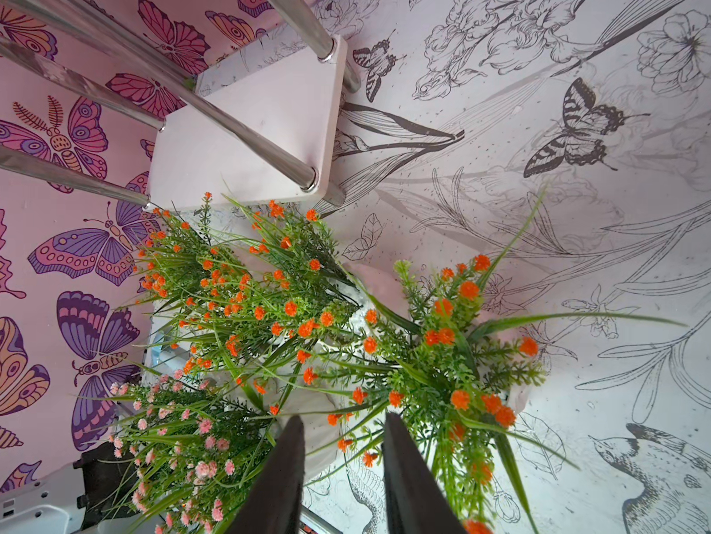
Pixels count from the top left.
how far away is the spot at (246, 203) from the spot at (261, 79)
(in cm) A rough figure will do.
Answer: 18 cm
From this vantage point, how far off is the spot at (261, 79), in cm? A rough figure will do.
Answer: 45 cm
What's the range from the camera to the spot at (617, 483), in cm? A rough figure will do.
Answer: 23 cm
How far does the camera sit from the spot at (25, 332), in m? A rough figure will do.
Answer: 0.55 m
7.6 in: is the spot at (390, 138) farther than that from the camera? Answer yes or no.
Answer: yes
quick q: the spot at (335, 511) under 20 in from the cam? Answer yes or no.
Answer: yes
